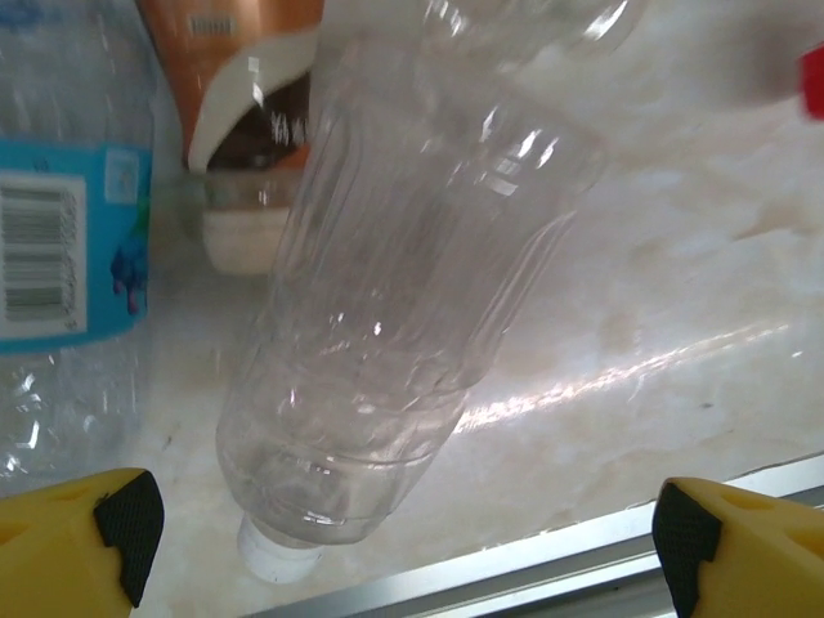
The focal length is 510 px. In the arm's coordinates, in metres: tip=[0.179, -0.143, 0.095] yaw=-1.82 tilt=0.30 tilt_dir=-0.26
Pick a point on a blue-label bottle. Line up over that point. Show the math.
Blue-label bottle: pixel (65, 246)
Spot straight below the gripper: (407, 374)
Gap right in the image: about -0.081 m
Gap up in the image: about 0.045 m
Image right, in the arm's axes = (cos(yaw), sin(yaw)) = (cos(-1.82), sin(-1.82)) = (-0.247, -0.969)
Image up, in the arm's axes = (-sin(yaw), cos(yaw)) = (0.969, -0.247)
Move = gap right * image right + gap up * image up = -0.081 * (-0.247, -0.969) + 0.045 * (0.969, -0.247) = (0.064, 0.067) m
Target = tip + move = (0.179, -0.143) + (0.064, 0.067) = (0.243, -0.076) m
Distance to move = sqrt(0.064^2 + 0.067^2) = 0.093 m
Already lined up (within 0.02 m)? 0.093 >= 0.02, so no
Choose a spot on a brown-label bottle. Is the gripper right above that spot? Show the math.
Brown-label bottle: pixel (246, 77)
Spot straight below the gripper: (407, 374)
Gap right in the image: about -0.041 m
Gap up in the image: about 0.087 m
Image right, in the arm's axes = (cos(yaw), sin(yaw)) = (cos(-1.82), sin(-1.82)) = (-0.247, -0.969)
Image up, in the arm's axes = (-sin(yaw), cos(yaw)) = (0.969, -0.247)
Move = gap right * image right + gap up * image up = -0.041 * (-0.247, -0.969) + 0.087 * (0.969, -0.247) = (0.094, 0.018) m
Target = tip + move = (0.179, -0.143) + (0.094, 0.018) = (0.273, -0.125) m
Distance to move = sqrt(0.094^2 + 0.018^2) = 0.096 m
Lined up (within 0.02 m)? 0.096 >= 0.02, so no
